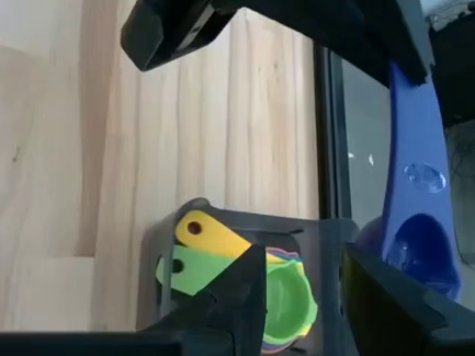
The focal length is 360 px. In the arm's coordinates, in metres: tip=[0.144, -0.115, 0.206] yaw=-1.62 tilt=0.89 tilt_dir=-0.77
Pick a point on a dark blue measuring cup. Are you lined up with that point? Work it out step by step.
Dark blue measuring cup: pixel (409, 236)
Spot straight below the gripper: (108, 276)
Gap right in the picture ≈ 0.037 m
Gap up in the picture ≈ 0.008 m
Picture right, in the arm's axes = (cos(yaw), sin(yaw)) = (cos(-1.62), sin(-1.62)) = (-0.049, -0.999)
Picture up, in the arm's axes = (-sin(yaw), cos(yaw)) = (0.999, -0.049)
Move = gap right × picture right + gap up × picture up = 0.037 × (-0.049, -0.999) + 0.008 × (0.999, -0.049) = (0.006, -0.037) m
Target = tip + move = (0.144, -0.115) + (0.006, -0.037) = (0.150, -0.152) m
Distance to move = √(0.006² + (-0.037)²) = 0.037 m
Lined up (within 0.02 m)? 0.037 ≥ 0.02, so no
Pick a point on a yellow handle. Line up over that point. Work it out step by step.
Yellow handle: pixel (204, 233)
Spot straight below the gripper: (108, 276)
Gap right in the picture ≈ 0.048 m
Gap up in the picture ≈ 0.030 m
Picture right, in the arm's axes = (cos(yaw), sin(yaw)) = (cos(-1.62), sin(-1.62)) = (-0.049, -0.999)
Picture up, in the arm's axes = (-sin(yaw), cos(yaw)) = (0.999, -0.049)
Move = gap right × picture right + gap up × picture up = 0.048 × (-0.049, -0.999) + 0.030 × (0.999, -0.049) = (0.028, -0.049) m
Target = tip + move = (0.144, -0.115) + (0.028, -0.049) = (0.172, -0.164) m
Distance to move = √(0.028² + (-0.049)²) = 0.056 m
Lined up to begin with (within 0.02 m)? 0.056 ≥ 0.02, so no
